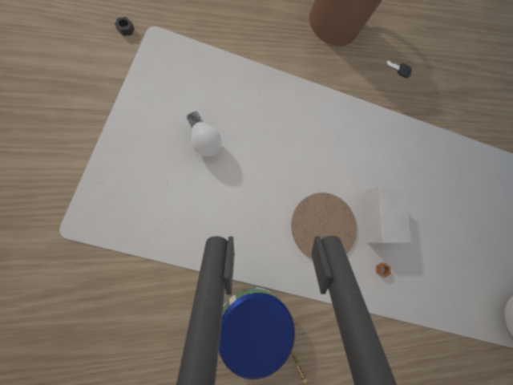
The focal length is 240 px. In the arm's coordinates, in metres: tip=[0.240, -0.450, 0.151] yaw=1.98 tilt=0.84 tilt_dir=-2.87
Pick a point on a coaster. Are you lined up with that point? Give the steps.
Coaster: at (323, 221)
Where the gripper would land if lowered vertically: (238, 239)
Offset right in the image ≈ 0.112 m
Offset up in the image ≈ 0.023 m
Image right, in the arm's axes = (cos(yaw), sin(yaw)) = (cos(1.98), sin(1.98)) = (-0.398, 0.917)
Image up, in the arm's axes = (-sin(yaw), cos(yaw)) = (-0.917, -0.398)
Move = offset right * image right + offset up * image up = 0.112 * (-0.398, 0.917) + 0.023 * (-0.917, -0.398) = (-0.066, 0.094) m
Target = tip + move = (0.240, -0.450) + (-0.066, 0.094) = (0.174, -0.356) m
Length of the move = sqrt((-0.066)^2 + 0.094^2) = 0.115 m
Lined up (within 0.02 m)? 0.115 >= 0.02, so no
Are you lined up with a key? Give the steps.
Key: at (401, 69)
Where the gripper would land if lowered vertically: (238, 239)
Offset right in the image ≈ 0.264 m
Offset up in the image ≈ 0.275 m
Image right, in the arm's axes = (cos(yaw), sin(yaw)) = (cos(1.98), sin(1.98)) = (-0.398, 0.917)
Image up, in the arm's axes = (-sin(yaw), cos(yaw)) = (-0.917, -0.398)
Move = offset right * image right + offset up * image up = 0.264 * (-0.398, 0.917) + 0.275 * (-0.917, -0.398) = (-0.357, 0.133) m
Target = tip + move = (0.240, -0.450) + (-0.357, 0.133) = (-0.117, -0.317) m
Length of the move = sqrt((-0.357)^2 + 0.133^2) = 0.381 m
Lined up (within 0.02 m)? 0.381 >= 0.02, so no
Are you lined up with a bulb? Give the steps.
Bulb: at (203, 135)
Where the gripper would land if lowered vertically: (238, 239)
Offset right in the image ≈ -0.046 m
Offset up in the image ≈ 0.119 m
Image right, in the arm's axes = (cos(yaw), sin(yaw)) = (cos(1.98), sin(1.98)) = (-0.398, 0.917)
Image up, in the arm's axes = (-sin(yaw), cos(yaw)) = (-0.917, -0.398)
Move = offset right * image right + offset up * image up = -0.046 * (-0.398, 0.917) + 0.119 * (-0.917, -0.398) = (-0.091, -0.090) m
Target = tip + move = (0.240, -0.450) + (-0.091, -0.090) = (0.149, -0.540) m
Length of the move = sqrt((-0.091)^2 + (-0.090)^2) = 0.128 m
Lined up (within 0.02 m)? 0.128 >= 0.02, so no
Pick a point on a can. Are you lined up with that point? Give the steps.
Can: at (256, 334)
Where the gripper would land if lowered vertically: (238, 239)
Offset right in the image ≈ 0.016 m
Offset up in the image ≈ -0.096 m
Image right, in the arm's axes = (cos(yaw), sin(yaw)) = (cos(1.98), sin(1.98)) = (-0.398, 0.917)
Image up, in the arm's axes = (-sin(yaw), cos(yaw)) = (-0.917, -0.398)
Move = offset right * image right + offset up * image up = 0.016 * (-0.398, 0.917) + (-0.096) * (-0.917, -0.398) = (0.082, 0.053) m
Target = tip + move = (0.240, -0.450) + (0.082, 0.053) = (0.322, -0.397) m
Length of the move = sqrt(0.082^2 + 0.053^2) = 0.098 m
Lined up (within 0.02 m)? 0.098 >= 0.02, so no
